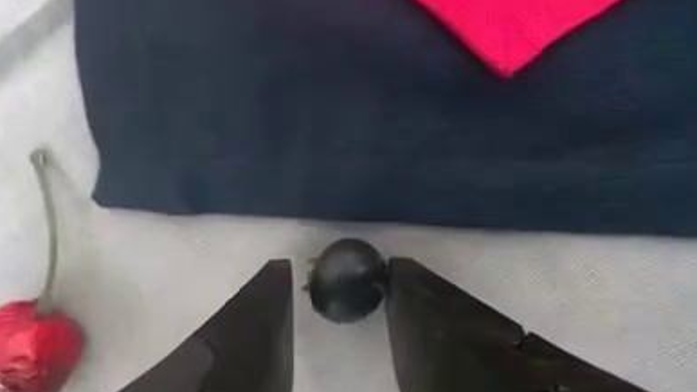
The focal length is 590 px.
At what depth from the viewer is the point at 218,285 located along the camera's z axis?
0.117 m

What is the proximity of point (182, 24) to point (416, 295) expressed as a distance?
0.216ft

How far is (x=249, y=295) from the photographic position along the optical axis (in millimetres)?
87

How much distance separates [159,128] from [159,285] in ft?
0.106

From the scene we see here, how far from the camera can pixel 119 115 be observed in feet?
0.370

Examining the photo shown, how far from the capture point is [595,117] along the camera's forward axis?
0.104 m

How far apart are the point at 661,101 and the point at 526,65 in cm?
2.2

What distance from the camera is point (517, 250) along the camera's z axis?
11.0 cm

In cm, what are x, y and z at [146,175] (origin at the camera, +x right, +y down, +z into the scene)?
(-4.1, -0.4, 11.5)

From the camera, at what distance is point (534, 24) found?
3.97 inches

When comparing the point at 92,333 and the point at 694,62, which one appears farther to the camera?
the point at 92,333

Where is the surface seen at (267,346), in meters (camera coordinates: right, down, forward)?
(-0.010, 0.018, 0.071)

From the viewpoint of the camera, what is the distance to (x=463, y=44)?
10.3 centimetres

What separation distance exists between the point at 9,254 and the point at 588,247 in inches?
4.59

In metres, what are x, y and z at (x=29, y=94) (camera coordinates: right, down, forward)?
(-0.068, -0.022, 0.117)

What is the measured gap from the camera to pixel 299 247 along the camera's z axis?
114mm

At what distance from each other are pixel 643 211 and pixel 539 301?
0.023 m

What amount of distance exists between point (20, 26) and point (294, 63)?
6.0 cm

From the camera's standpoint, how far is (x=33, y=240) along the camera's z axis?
0.120m
